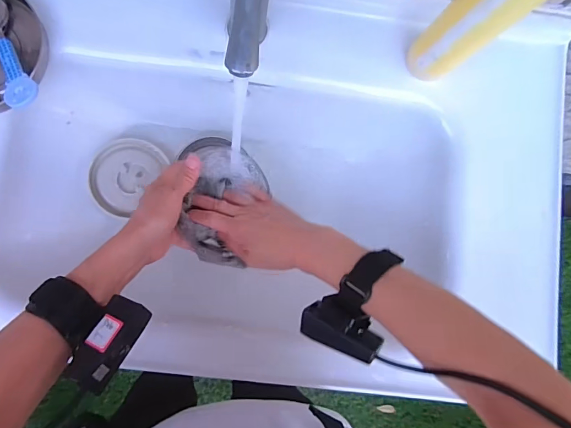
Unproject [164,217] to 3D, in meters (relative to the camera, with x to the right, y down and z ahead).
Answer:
(-0.117, 0.003, 0.374)

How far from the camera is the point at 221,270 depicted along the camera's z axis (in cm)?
62.4

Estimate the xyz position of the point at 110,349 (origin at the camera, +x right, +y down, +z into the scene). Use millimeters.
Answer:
(-135, 104, 301)

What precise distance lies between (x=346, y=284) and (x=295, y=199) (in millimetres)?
284

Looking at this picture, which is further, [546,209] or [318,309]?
[546,209]

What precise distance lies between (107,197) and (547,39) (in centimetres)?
62.3

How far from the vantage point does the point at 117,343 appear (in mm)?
305

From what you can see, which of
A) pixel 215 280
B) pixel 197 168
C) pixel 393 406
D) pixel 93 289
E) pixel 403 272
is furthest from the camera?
pixel 393 406

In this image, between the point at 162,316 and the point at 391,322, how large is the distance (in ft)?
1.200

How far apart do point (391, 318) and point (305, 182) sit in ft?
0.989

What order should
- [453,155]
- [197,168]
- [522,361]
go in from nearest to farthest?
[522,361] < [197,168] < [453,155]

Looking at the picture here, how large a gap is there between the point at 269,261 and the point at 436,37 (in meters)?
0.297

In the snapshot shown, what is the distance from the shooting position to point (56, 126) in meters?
0.501

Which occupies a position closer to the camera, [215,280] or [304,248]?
[304,248]

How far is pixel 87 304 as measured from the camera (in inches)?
12.59

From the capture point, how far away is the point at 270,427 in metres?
0.388

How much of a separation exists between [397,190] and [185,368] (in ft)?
1.157

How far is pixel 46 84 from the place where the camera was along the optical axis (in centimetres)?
48.2

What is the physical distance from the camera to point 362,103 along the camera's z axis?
55.5cm

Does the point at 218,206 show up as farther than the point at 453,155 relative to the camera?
No

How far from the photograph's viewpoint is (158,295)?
1.921 feet

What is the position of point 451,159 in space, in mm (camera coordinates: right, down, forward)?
(202, -68, 503)

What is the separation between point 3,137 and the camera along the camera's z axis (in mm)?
439
